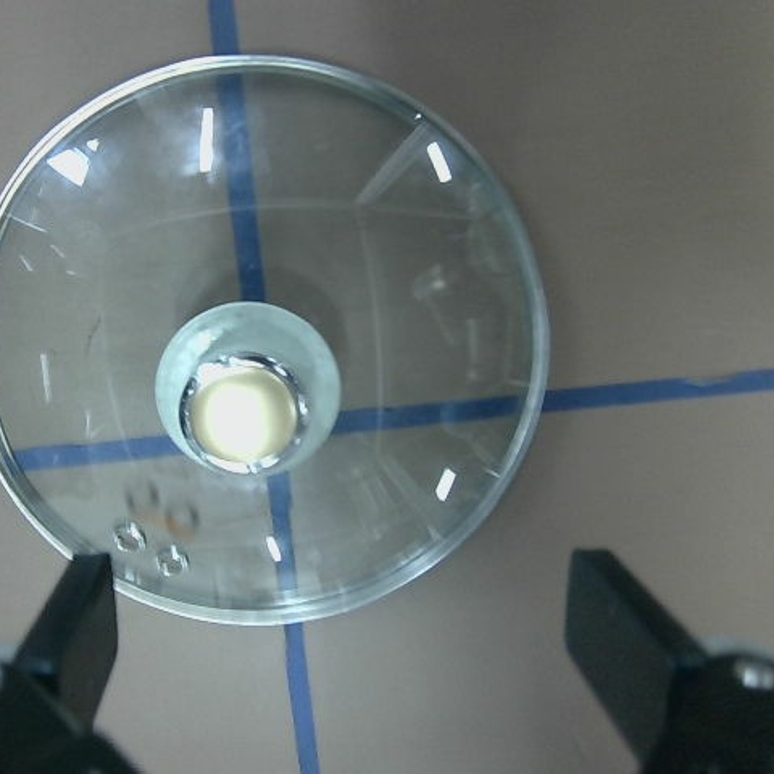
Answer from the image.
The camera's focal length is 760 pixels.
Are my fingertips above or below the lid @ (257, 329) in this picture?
Below.
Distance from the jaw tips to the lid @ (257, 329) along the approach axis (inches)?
4.6
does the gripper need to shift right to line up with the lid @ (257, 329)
No.
